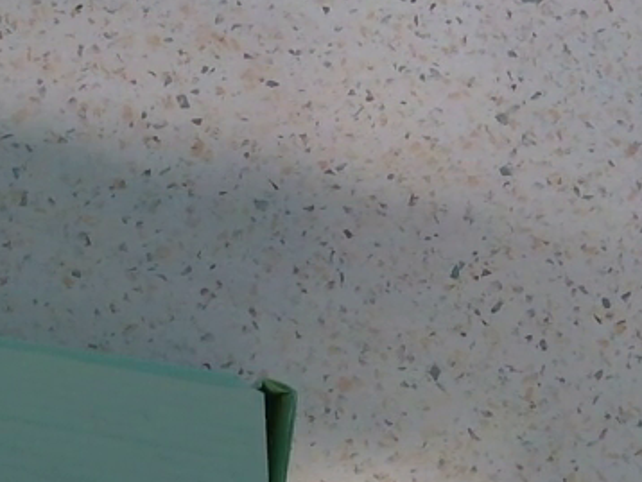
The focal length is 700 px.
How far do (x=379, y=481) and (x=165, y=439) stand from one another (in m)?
0.13

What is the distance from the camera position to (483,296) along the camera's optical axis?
21.8cm

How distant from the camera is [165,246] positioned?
0.20 meters

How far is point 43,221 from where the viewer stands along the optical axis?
201 millimetres

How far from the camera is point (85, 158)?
0.21 meters

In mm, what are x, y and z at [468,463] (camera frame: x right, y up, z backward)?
(43, -65, -205)

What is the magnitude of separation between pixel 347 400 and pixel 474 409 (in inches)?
1.50

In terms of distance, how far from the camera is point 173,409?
0.09m

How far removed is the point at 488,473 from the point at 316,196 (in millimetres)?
97

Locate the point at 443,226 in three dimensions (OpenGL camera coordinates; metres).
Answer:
(0.037, 0.004, -0.221)

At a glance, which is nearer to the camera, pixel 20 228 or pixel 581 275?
pixel 20 228

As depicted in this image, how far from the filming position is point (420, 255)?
8.57 inches

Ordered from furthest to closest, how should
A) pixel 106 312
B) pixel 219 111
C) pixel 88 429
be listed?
pixel 219 111 > pixel 106 312 > pixel 88 429

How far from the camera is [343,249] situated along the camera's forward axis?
0.21 m

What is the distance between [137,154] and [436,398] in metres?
0.12

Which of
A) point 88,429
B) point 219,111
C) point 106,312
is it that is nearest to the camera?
point 88,429

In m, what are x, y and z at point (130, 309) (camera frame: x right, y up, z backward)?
(-0.056, -0.020, -0.199)

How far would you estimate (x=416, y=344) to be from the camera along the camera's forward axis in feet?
0.69

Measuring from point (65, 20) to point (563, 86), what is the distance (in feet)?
0.53

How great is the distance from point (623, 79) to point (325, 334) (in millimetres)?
131

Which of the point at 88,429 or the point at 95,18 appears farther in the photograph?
the point at 95,18

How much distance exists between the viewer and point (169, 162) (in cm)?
21.2

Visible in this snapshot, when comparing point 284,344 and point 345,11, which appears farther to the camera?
point 345,11
